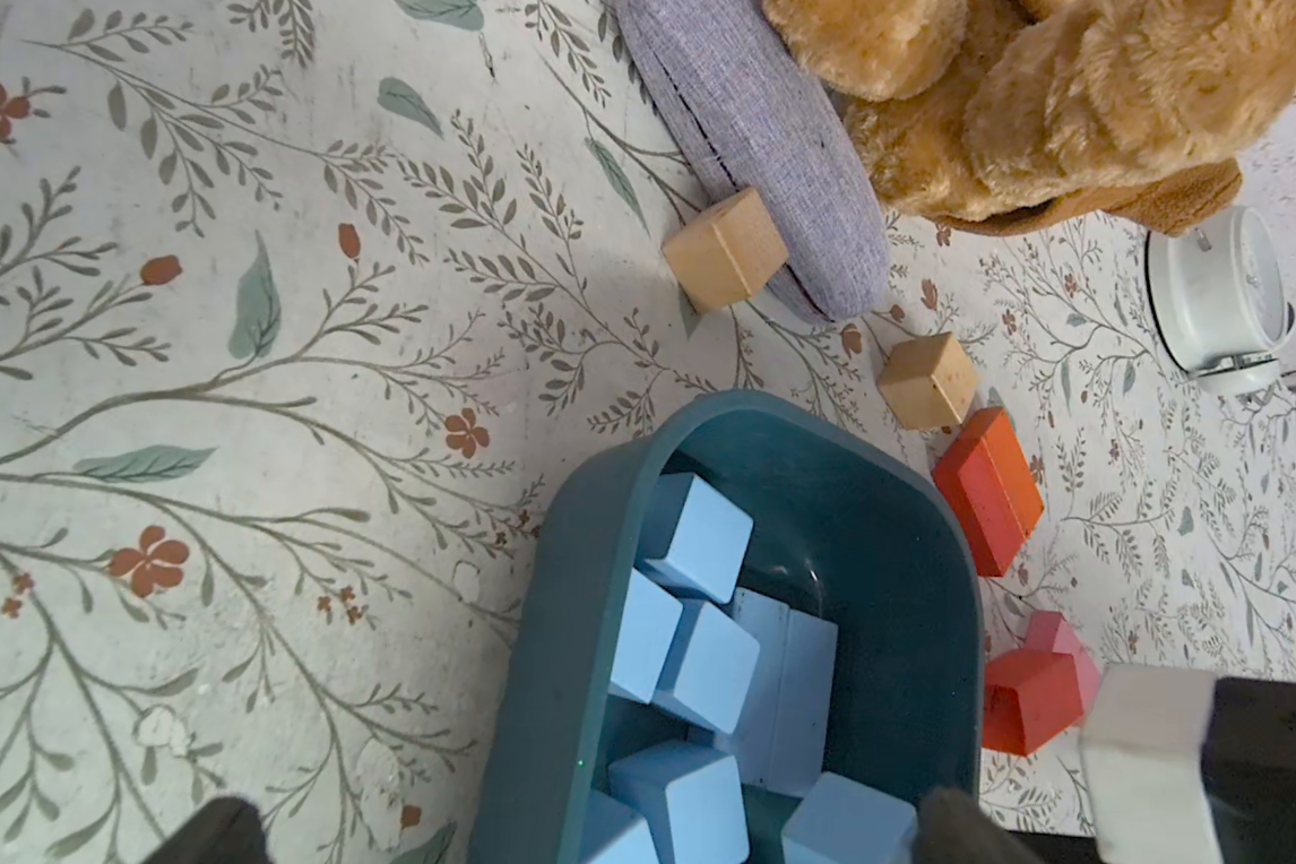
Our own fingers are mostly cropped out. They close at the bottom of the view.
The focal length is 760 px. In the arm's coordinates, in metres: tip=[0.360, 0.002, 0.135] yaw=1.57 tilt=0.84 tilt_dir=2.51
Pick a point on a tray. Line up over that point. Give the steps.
Tray: at (866, 485)
Where the gripper would land: (336, 685)
Error right in the image ≈ 0.168 m
Error up in the image ≈ 0.054 m
Image right, in the arm's axes = (cos(yaw), sin(yaw)) = (cos(1.57), sin(1.57)) = (0.001, 1.000)
Image up, in the arm's axes = (-sin(yaw), cos(yaw)) = (-1.000, 0.001)
Move = error right * image right + error up * image up = 0.168 * (0.001, 1.000) + 0.054 * (-1.000, 0.001) = (-0.054, 0.168) m
Goal = tip + move = (0.360, 0.002) + (-0.054, 0.168) = (0.306, 0.170) m
Length of the move = sqrt((-0.054)^2 + 0.168^2) = 0.176 m
Already lined up (within 0.02 m)? 0.176 >= 0.02, so no
